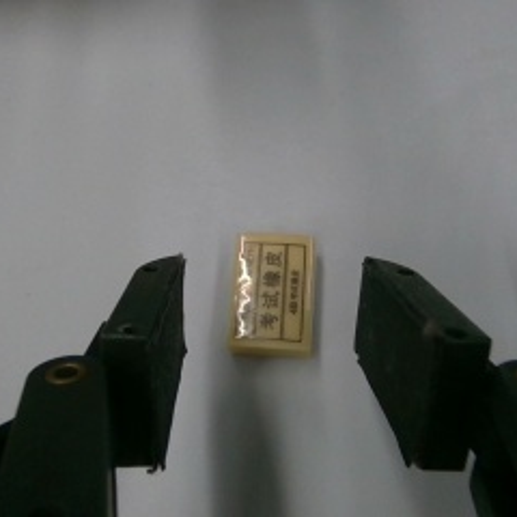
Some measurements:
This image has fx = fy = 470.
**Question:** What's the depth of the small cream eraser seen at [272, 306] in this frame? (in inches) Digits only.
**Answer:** 4.9

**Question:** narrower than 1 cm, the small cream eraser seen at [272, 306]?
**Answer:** no

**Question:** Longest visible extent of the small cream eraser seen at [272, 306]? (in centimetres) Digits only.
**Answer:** 3.3

